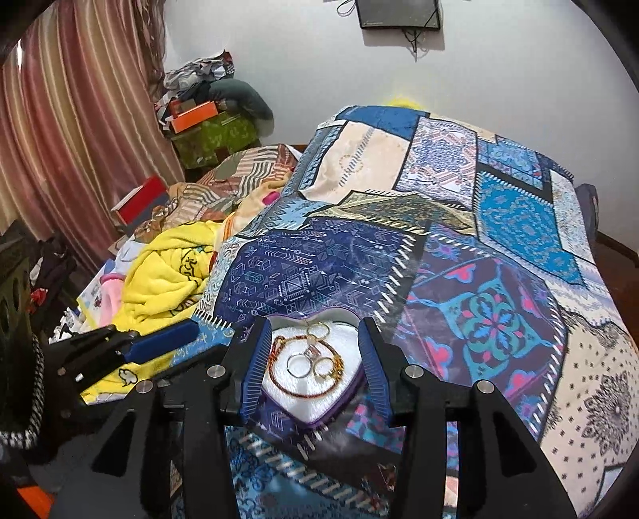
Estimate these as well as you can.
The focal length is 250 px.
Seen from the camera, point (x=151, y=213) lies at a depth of 37.5 in.
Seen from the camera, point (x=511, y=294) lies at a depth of 7.7 in.
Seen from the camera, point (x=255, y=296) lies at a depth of 10.2 in.
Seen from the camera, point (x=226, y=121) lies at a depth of 51.0 in.
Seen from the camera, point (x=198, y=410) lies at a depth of 2.2 in.
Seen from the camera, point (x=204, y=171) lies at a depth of 59.5 in.
